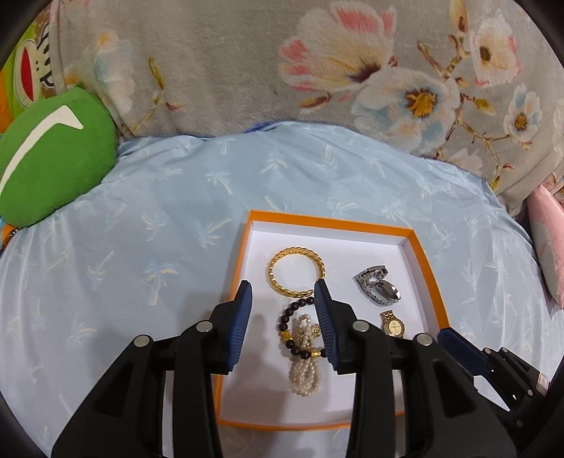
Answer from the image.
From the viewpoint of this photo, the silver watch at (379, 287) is 20.2 cm away.
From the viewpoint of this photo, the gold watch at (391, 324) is 17.6 cm away.
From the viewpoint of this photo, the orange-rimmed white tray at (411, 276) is 22.5 cm away.
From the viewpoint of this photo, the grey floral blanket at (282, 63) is 27.0 cm away.
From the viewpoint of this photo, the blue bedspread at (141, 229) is 23.0 cm away.
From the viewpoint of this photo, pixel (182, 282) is 19.4 cm away.
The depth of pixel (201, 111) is 33.7 cm.
